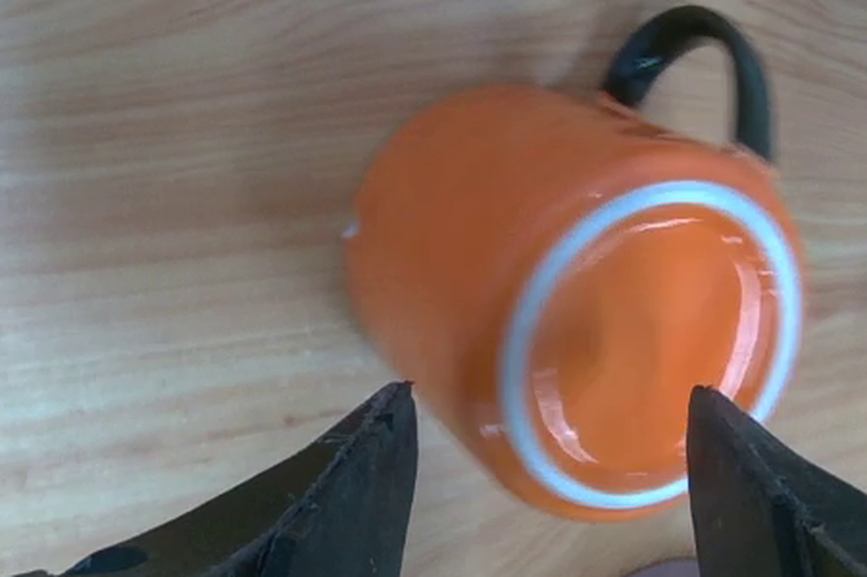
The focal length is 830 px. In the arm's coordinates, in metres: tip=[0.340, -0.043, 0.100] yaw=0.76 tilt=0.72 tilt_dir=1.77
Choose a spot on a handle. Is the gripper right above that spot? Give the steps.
Handle: at (664, 39)
Going straight down, the gripper lands at: (546, 397)
Error right in the image ≈ 0.069 m
Error up in the image ≈ 0.063 m
Image right, in the arm's axes = (cos(yaw), sin(yaw)) = (cos(0.76), sin(0.76)) = (0.725, 0.689)
Image up, in the arm's axes = (-sin(yaw), cos(yaw)) = (-0.689, 0.725)
Move = error right × image right + error up × image up = 0.069 × (0.725, 0.689) + 0.063 × (-0.689, 0.725) = (0.007, 0.093) m
Target = tip + move = (0.340, -0.043) + (0.007, 0.093) = (0.347, 0.050) m
Length of the move = √(0.007² + 0.093²) = 0.093 m
Lined up (within 0.02 m)? 0.093 ≥ 0.02, so no
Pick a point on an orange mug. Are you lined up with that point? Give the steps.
Orange mug: at (573, 250)
Going straight down, the gripper lands at: (546, 397)
Error right in the image ≈ 0.006 m
Error up in the image ≈ 0.026 m
Image right, in the arm's axes = (cos(yaw), sin(yaw)) = (cos(0.76), sin(0.76)) = (0.725, 0.689)
Image up, in the arm's axes = (-sin(yaw), cos(yaw)) = (-0.689, 0.725)
Move = error right × image right + error up × image up = 0.006 × (0.725, 0.689) + 0.026 × (-0.689, 0.725) = (-0.014, 0.023) m
Target = tip + move = (0.340, -0.043) + (-0.014, 0.023) = (0.326, -0.020) m
Length of the move = √((-0.014)² + 0.023²) = 0.027 m
Lined up (within 0.02 m)? 0.027 ≥ 0.02, so no
